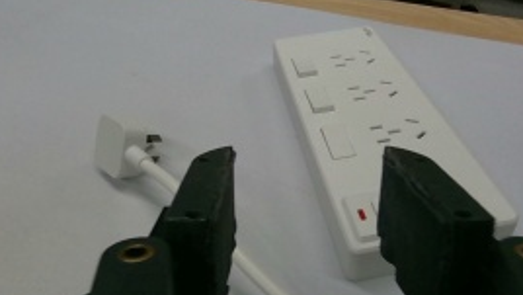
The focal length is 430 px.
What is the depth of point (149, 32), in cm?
43.4
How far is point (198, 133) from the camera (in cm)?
30.8
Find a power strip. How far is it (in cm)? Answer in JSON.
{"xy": [362, 108], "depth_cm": 27.5}
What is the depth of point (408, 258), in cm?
8.6
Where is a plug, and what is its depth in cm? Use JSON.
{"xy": [123, 139], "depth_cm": 25.5}
